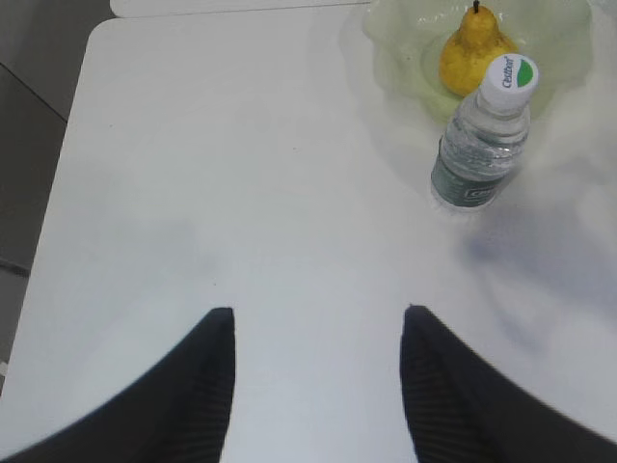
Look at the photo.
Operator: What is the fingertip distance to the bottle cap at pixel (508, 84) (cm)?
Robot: About 24 centimetres straight-line.
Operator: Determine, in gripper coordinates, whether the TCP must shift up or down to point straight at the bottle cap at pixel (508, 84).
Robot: It's up in the gripper's frame.
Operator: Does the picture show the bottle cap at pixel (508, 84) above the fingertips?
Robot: Yes.
